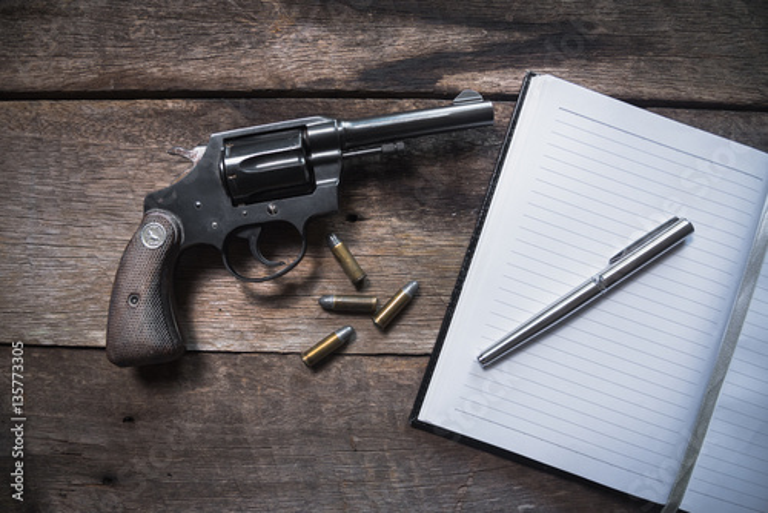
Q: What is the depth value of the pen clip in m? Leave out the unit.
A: 0.349
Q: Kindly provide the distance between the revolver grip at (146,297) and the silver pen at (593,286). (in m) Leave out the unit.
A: 0.234
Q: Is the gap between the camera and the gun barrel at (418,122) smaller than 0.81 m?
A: Yes
